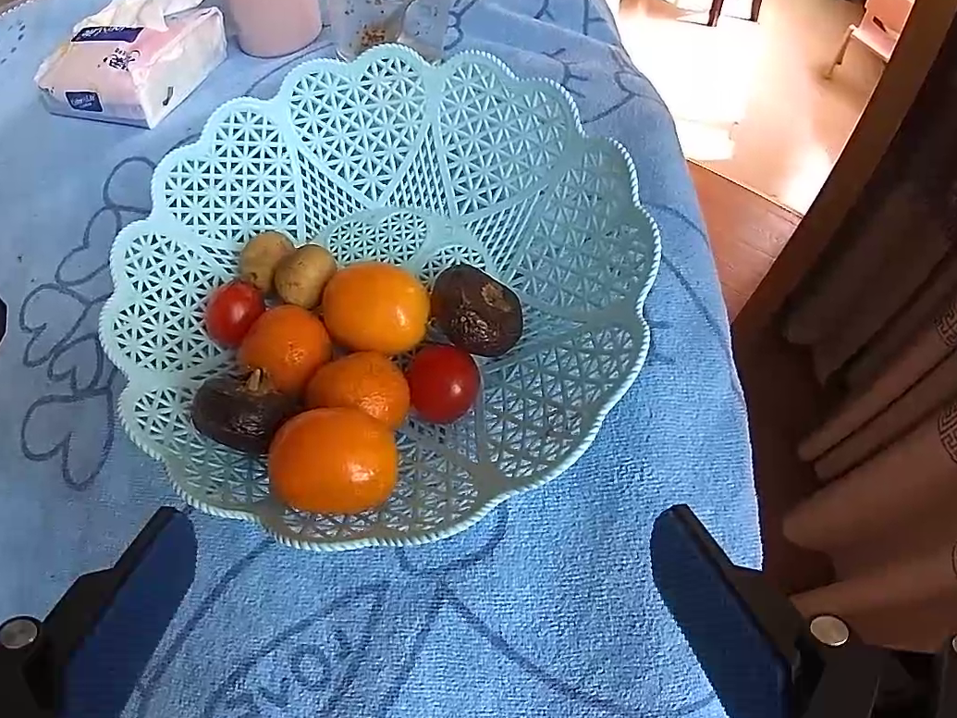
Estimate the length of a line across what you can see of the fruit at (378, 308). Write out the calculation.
Actual size ≈ 4.2 cm
Edges: (321, 299), (429, 316)
Apparent size = √((429 - 321)² + (316 - 299)²) = 109 px
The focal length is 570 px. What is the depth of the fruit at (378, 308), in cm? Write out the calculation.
Distance = focal length · actual size / apparent size = 570 · 4.2 / 109 = 22.0 cm
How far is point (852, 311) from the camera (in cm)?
82.2
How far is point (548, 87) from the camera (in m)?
0.214
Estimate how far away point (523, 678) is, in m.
0.169
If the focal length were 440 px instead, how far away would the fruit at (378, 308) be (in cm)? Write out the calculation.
Distance = focal length · actual size / apparent size = 440 · 4.2 / 109 = 17.0 cm
